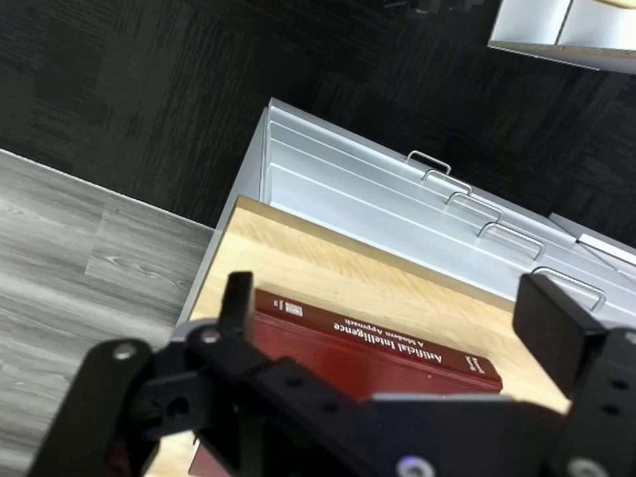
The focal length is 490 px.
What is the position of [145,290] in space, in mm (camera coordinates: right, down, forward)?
(-507, 153, 1403)

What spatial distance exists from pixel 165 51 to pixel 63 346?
3.077 feet

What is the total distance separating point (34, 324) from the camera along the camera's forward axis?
4.650 ft

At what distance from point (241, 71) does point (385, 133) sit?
0.399 m

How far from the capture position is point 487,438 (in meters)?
0.088

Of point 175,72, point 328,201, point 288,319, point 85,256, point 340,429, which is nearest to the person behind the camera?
point 340,429

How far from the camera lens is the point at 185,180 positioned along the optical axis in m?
1.277

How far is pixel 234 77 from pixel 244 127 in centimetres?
12.3

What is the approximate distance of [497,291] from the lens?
19.85 inches

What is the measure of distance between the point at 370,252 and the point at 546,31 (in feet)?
2.613

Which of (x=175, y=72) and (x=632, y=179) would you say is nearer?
(x=175, y=72)

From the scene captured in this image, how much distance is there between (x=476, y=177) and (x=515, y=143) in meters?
0.130

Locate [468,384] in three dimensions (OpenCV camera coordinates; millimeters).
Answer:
(135, 132, 447)

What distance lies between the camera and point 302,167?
64.3 cm

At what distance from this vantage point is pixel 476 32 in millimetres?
1196

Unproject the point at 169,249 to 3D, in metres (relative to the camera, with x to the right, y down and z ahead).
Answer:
(-0.420, 0.031, 1.358)

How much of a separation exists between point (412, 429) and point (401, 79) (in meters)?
1.234

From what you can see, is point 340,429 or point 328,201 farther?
point 328,201

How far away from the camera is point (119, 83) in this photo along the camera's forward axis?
1.163 metres

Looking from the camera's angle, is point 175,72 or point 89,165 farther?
point 89,165

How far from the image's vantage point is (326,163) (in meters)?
0.744

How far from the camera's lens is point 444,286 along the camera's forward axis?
17.77 inches

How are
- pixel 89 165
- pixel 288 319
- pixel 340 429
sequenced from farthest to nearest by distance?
pixel 89 165 > pixel 288 319 > pixel 340 429
